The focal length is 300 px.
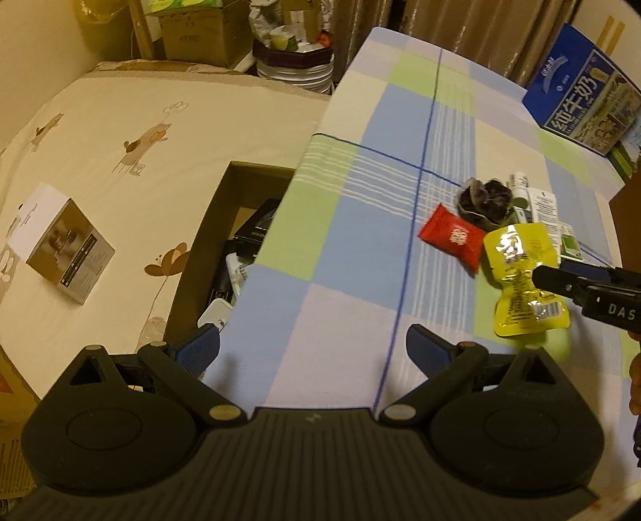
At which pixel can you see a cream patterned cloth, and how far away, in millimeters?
(140, 160), 640 millimeters

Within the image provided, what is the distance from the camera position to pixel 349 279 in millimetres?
241

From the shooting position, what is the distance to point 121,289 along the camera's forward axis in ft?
1.59

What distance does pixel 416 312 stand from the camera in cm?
23.3

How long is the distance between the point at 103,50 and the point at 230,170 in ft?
3.86

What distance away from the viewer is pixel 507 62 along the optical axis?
3.345ft

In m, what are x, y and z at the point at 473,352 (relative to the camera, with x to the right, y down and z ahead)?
(0.054, 0.032, 0.086)

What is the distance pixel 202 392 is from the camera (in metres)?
0.07

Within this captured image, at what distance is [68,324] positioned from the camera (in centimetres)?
43.6

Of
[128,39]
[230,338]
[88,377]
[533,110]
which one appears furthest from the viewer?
[128,39]

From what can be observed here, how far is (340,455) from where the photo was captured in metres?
0.05

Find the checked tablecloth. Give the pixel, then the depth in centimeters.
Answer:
(361, 241), 26.0 centimeters

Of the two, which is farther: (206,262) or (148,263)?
(148,263)

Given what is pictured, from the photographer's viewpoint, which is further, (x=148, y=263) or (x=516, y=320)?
(x=148, y=263)

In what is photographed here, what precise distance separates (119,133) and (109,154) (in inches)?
3.54

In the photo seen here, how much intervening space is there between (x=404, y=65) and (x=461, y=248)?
1.244 ft

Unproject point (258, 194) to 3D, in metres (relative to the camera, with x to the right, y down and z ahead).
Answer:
(-0.099, -0.110, 0.530)

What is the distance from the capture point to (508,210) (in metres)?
0.27

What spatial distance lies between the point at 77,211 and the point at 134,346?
0.26 m
